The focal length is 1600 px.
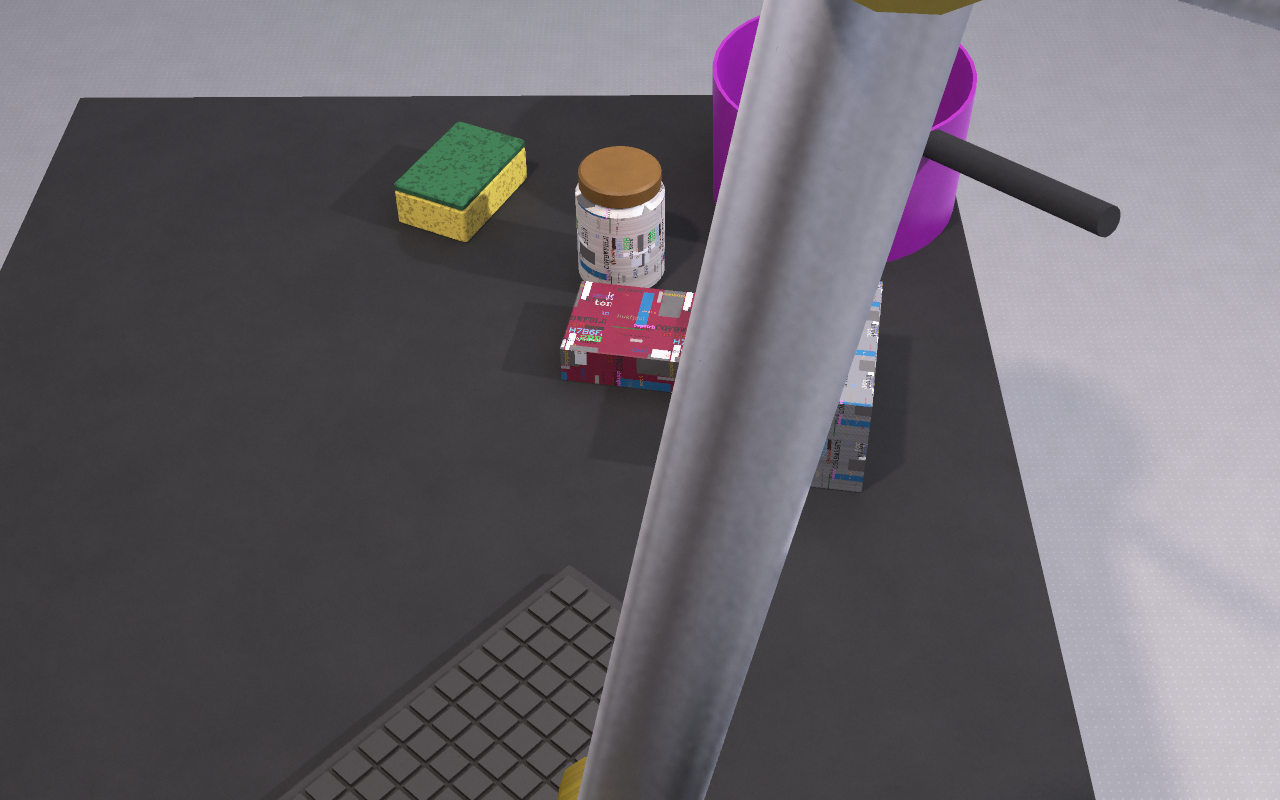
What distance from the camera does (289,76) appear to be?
289.7cm

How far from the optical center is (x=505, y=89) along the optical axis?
2861 mm

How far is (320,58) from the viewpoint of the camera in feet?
9.647

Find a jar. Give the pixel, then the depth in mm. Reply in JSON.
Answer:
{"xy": [620, 217], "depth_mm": 1146}

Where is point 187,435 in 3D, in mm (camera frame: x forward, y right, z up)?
(1100, -311, -24)

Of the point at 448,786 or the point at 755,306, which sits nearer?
the point at 755,306

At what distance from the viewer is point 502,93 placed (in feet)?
9.356

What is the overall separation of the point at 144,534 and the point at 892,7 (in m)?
0.775

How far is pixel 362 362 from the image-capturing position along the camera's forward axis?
1152 mm

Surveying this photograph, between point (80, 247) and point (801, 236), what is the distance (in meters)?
0.939

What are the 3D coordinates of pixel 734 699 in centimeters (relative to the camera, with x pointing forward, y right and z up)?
(62.8, 3.7, -11.7)

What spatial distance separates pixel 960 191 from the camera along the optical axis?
2.630 m

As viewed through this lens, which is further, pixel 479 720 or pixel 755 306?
pixel 479 720

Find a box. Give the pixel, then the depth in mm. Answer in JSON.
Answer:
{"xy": [625, 336], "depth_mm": 1124}

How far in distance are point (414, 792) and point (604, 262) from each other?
1.469ft

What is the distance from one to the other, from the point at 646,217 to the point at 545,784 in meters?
0.443

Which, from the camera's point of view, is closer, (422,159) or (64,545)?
(64,545)

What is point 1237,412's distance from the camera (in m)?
2.250

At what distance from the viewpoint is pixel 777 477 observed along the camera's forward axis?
0.522 m
